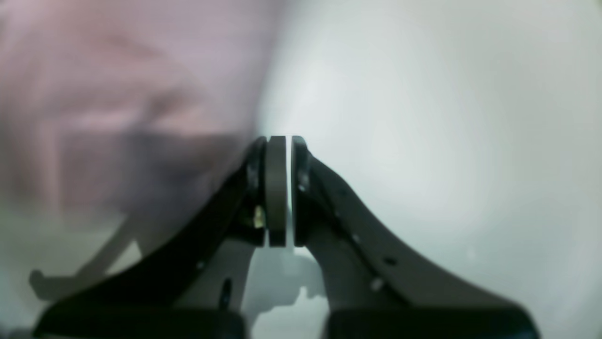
[request] At what distance from the camera does the point at (x=505, y=150) appear in meters?
[reply] 0.15 m.
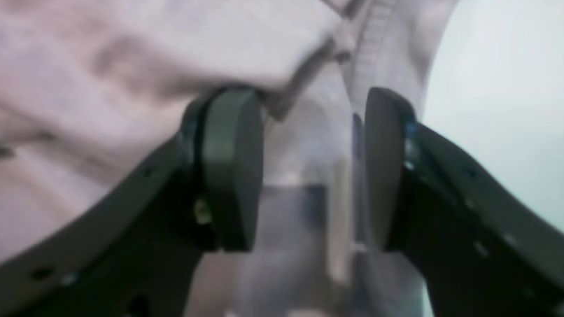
[request] At what distance from the camera does the point at (x=405, y=42) appear in meters?
[reply] 0.13 m.
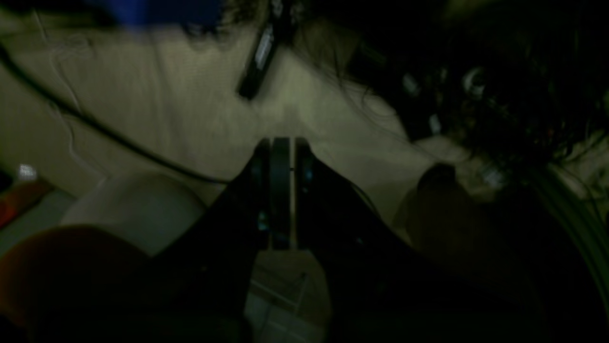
[request] At what distance from the camera does the point at (x=210, y=54) appear in meters?
[reply] 0.25 m.
